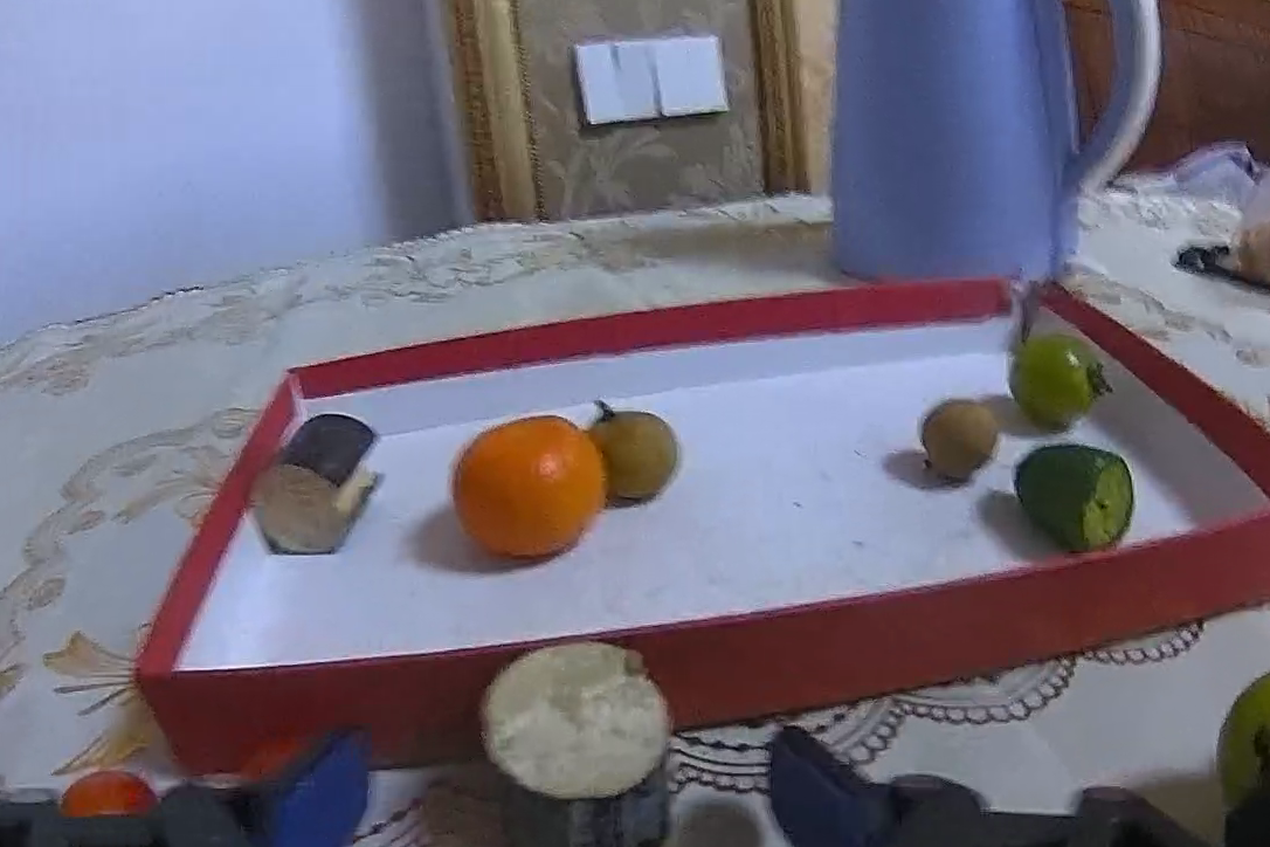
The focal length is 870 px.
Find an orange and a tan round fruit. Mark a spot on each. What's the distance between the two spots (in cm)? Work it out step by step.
Orange: at (527, 481), depth ≈ 23.7 cm
Tan round fruit: at (957, 433), depth ≈ 25.4 cm
Gap across the image ≈ 13.4 cm
Depth gap = 25.4 − 23.7 = 1.7 cm
Total distance = √(gap across the image² + depth gap²) = √(13.4² + 1.7²) = 13.5 cm
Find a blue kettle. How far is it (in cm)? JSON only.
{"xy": [963, 164], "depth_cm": 39.4}
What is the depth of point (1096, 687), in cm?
18.0
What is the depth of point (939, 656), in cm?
18.1
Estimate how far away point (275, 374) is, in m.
0.427
